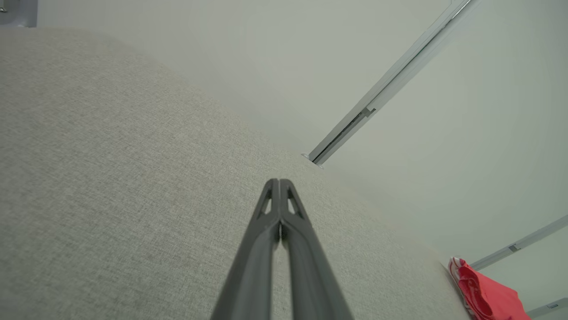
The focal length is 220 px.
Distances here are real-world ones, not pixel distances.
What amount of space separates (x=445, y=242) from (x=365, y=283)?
1004 millimetres

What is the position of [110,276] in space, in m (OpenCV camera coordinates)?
(-0.104, 0.063, 0.124)

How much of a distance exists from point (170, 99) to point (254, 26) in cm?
43.1

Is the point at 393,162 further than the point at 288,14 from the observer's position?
Yes

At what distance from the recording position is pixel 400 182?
0.833 metres

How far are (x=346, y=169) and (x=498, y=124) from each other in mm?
521

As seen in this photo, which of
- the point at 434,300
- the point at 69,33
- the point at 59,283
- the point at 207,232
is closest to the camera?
the point at 59,283

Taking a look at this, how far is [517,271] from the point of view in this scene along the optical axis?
0.998 meters

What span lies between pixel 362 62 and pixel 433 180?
1.755 feet

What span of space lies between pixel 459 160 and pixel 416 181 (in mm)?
162

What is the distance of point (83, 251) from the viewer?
0.407 ft

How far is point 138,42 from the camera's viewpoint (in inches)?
24.04

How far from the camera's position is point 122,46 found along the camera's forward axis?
322mm

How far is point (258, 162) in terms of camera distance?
30.0 centimetres

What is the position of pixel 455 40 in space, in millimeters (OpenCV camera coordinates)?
(478, -365, 575)

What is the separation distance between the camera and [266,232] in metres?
0.072

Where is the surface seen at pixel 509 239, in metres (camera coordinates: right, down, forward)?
(1.069, 0.325, 0.968)

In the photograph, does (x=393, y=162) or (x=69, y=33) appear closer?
(x=69, y=33)

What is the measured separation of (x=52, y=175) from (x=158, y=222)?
7.6 cm

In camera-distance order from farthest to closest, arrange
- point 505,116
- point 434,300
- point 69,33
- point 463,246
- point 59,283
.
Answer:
point 463,246, point 505,116, point 434,300, point 69,33, point 59,283

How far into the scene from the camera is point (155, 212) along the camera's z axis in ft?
0.541

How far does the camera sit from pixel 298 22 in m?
0.576

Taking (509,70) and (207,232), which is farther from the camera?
(509,70)
